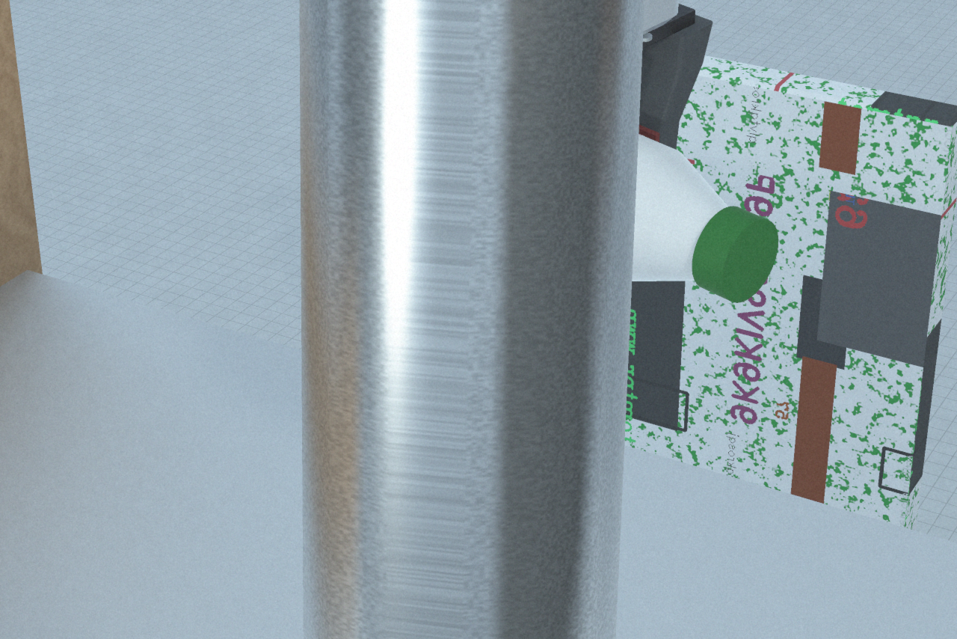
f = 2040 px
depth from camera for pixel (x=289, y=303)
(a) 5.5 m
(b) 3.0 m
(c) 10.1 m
b
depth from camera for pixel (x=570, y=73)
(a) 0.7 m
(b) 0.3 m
b
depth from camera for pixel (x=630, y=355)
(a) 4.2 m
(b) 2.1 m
b
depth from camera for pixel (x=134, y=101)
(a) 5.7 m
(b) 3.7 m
b
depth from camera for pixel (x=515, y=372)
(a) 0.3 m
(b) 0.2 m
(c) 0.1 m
a
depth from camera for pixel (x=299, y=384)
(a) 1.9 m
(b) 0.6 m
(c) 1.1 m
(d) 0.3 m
c
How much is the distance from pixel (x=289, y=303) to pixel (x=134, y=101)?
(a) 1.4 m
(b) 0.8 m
b
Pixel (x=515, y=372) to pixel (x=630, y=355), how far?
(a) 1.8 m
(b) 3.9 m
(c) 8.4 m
a
